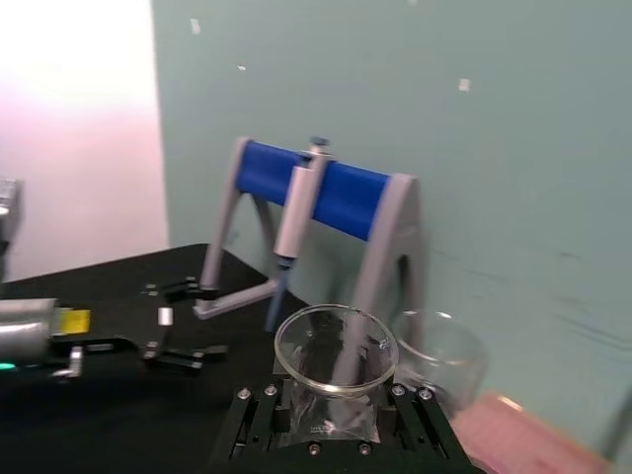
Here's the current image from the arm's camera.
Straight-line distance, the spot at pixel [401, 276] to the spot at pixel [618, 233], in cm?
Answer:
approximately 19.7cm
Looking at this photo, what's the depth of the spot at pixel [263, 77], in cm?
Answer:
approximately 64.7cm
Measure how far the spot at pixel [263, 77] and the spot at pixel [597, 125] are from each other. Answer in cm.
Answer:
approximately 49.0cm
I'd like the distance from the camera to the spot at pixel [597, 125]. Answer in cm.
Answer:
approximately 31.8cm
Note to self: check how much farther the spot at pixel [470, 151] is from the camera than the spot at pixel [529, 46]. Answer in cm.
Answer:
approximately 6.0cm
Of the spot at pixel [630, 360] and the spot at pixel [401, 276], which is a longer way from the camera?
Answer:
the spot at pixel [401, 276]
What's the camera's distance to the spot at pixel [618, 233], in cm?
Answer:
approximately 32.1cm
